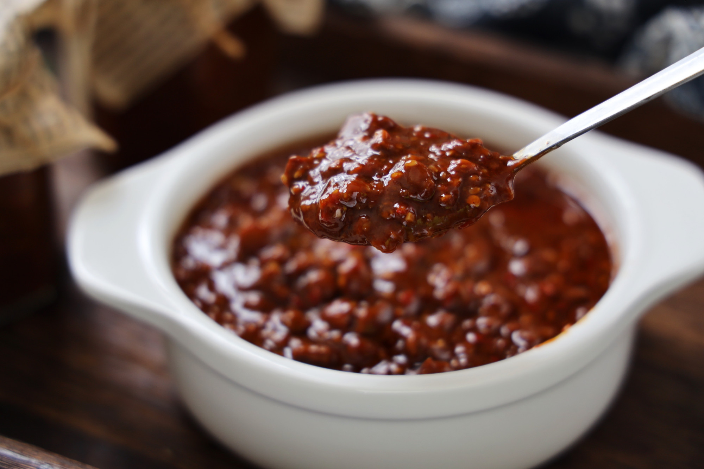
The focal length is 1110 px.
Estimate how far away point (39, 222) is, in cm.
28.7
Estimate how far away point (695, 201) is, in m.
0.267
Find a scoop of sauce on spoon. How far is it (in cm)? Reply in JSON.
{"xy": [393, 182], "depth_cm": 22.7}
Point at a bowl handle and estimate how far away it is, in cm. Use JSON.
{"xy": [116, 244], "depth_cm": 26.3}
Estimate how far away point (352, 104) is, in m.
0.305
